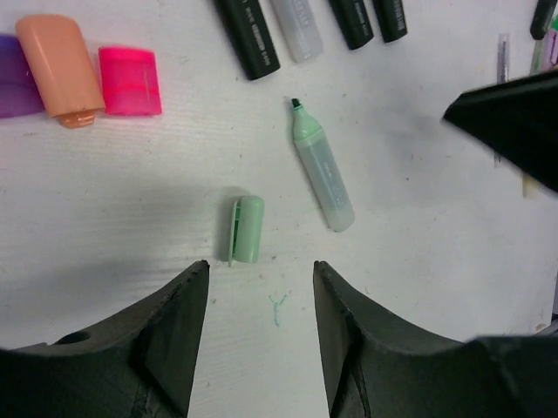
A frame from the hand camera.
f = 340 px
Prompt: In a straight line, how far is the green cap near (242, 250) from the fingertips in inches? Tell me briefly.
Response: Something like 2.2 in.

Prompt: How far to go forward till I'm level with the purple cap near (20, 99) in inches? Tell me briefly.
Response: 1.9 in along the approach axis.

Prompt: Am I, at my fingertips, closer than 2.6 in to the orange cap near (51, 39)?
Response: no

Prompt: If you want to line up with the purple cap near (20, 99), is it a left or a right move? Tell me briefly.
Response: That's left.

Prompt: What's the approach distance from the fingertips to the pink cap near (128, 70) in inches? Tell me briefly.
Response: I'd say 3.0 in.

